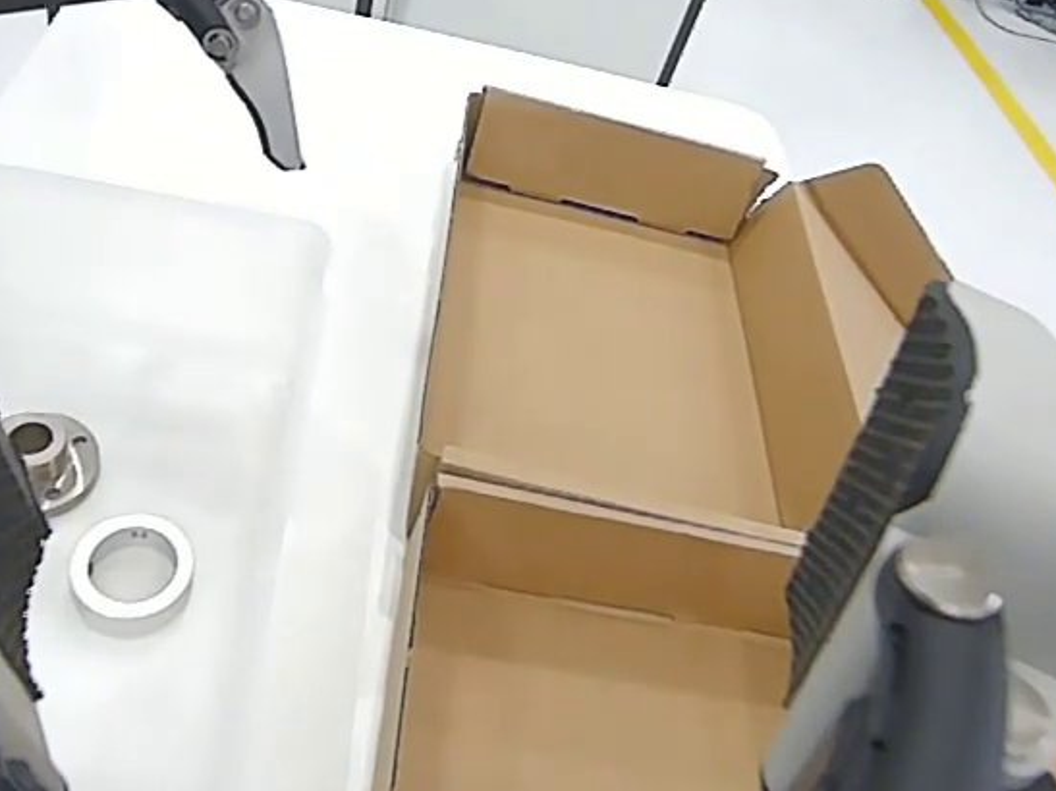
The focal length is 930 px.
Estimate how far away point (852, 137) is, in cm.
249.6
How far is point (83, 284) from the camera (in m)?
0.478
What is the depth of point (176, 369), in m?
0.479
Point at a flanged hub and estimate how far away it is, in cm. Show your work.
Pixel: (56, 456)
Endpoints: (39, 413), (80, 498)
Size in pixels = √((80 − 39)² + (498 − 413)²) = 94 px
True size ≈ 4.3 cm
Distance = focal length × true size / size in pixels = 930 × 4.3 / 94 = 42.5 cm
